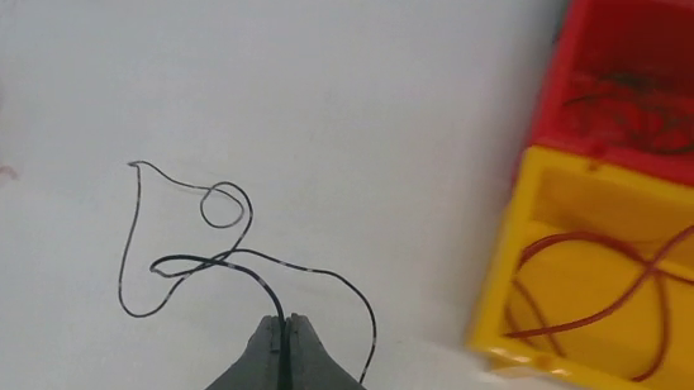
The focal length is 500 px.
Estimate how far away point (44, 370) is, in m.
0.359
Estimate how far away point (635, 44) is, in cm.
31.7
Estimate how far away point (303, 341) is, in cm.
12.0
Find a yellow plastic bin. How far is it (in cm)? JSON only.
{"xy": [569, 194], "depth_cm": 28.8}
